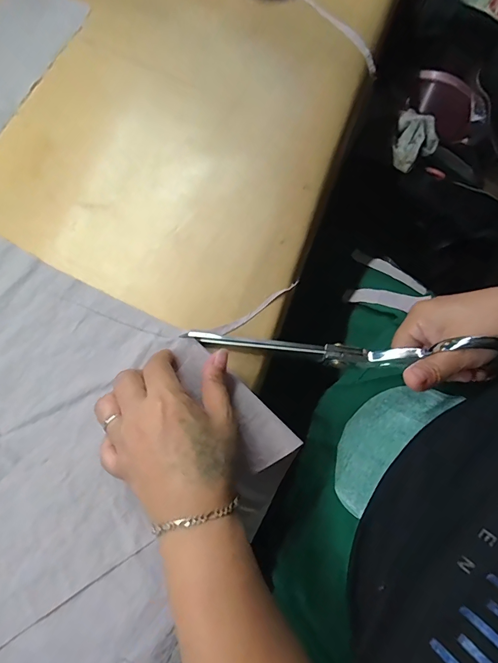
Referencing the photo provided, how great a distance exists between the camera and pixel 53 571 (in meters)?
0.273

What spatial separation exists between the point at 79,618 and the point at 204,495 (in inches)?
5.65

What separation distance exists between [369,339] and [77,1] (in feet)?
1.479

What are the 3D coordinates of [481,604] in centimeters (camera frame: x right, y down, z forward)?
(9.5, 11.1, 15.6)

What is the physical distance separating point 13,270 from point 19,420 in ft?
0.411

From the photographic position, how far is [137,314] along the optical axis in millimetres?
317

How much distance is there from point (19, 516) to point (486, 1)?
2.320ft

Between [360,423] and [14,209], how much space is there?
0.355 m

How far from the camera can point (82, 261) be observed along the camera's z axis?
1.076 feet

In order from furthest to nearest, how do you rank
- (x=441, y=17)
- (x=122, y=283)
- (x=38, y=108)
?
(x=441, y=17) > (x=38, y=108) > (x=122, y=283)

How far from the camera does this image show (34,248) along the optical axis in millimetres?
328

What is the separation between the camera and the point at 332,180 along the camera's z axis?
35.8 cm

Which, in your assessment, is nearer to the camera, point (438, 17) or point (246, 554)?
point (246, 554)

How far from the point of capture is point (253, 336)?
31.6 cm

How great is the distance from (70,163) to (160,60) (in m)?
0.138

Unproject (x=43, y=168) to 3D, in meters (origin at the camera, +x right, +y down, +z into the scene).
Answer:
(-0.184, -0.146, 0.344)

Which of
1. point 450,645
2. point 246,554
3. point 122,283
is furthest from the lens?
point 122,283

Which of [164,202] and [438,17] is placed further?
[438,17]

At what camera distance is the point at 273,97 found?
35.7 centimetres

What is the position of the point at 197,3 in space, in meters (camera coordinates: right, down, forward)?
(-0.052, -0.332, 0.387)

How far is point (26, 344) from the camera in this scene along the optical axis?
0.308m

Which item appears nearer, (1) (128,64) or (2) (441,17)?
(1) (128,64)

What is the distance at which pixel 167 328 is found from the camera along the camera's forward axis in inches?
12.30
